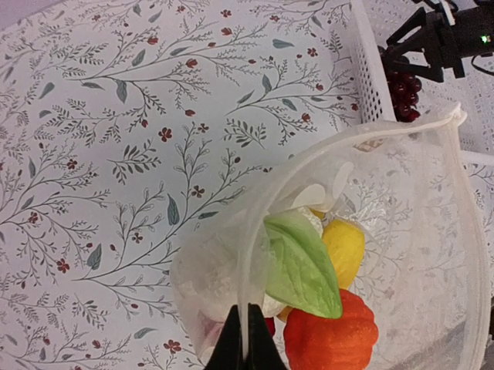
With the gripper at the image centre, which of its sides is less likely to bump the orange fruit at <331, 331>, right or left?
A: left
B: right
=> A
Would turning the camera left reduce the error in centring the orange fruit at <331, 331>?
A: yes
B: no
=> B
